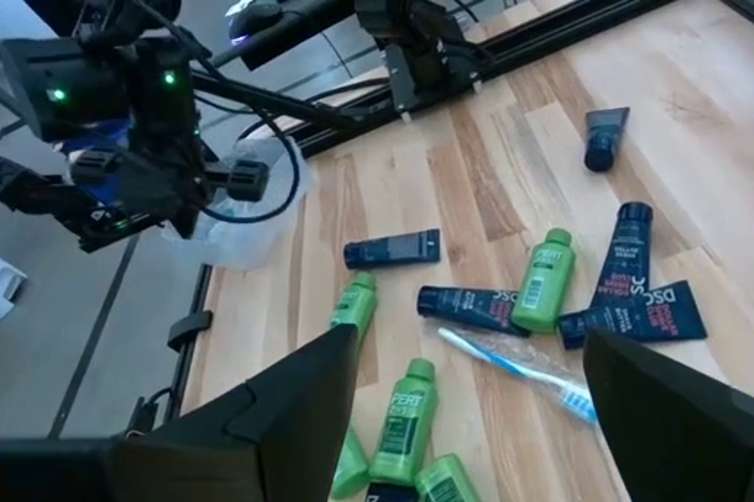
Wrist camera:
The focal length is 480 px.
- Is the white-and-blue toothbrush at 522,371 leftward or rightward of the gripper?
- From what I can see, right.
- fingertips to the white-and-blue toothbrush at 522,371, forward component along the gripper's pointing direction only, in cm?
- That'd be 23 cm.
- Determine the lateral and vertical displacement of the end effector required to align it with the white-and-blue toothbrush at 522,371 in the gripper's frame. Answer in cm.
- Move the gripper 7 cm right and 16 cm down.
